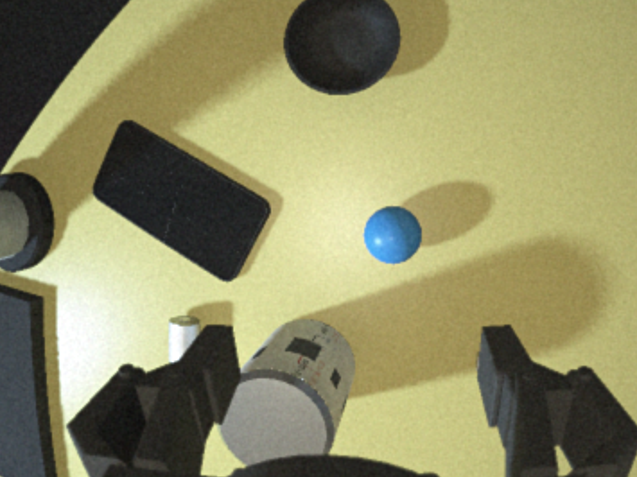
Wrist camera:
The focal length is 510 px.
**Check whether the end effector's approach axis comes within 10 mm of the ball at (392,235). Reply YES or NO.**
NO

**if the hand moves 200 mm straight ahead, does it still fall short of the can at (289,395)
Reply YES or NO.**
NO

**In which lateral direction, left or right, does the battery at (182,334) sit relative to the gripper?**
left

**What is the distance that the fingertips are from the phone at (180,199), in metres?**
~0.269 m

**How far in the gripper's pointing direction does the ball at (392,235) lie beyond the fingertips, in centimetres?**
~17.8 cm

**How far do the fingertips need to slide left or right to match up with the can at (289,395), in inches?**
1.8 in to the left

